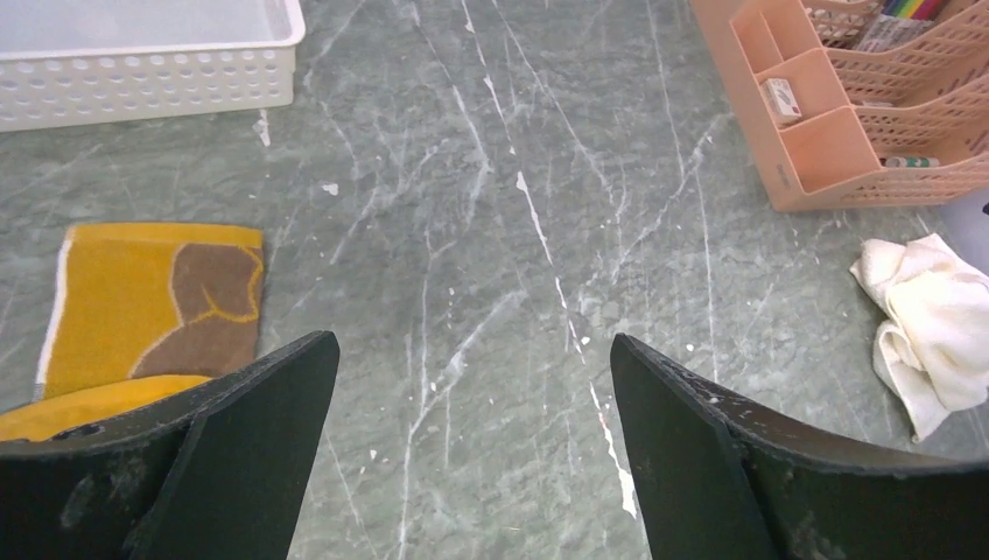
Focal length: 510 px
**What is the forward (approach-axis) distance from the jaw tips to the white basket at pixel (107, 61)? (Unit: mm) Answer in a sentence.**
Ignoring sideways offset, the white basket at pixel (107, 61) is ahead of the fingertips along the gripper's pointing direction by 245 mm.

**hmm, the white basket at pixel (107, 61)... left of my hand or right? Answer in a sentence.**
Aligning the TCP with the white basket at pixel (107, 61) requires a shift to the left.

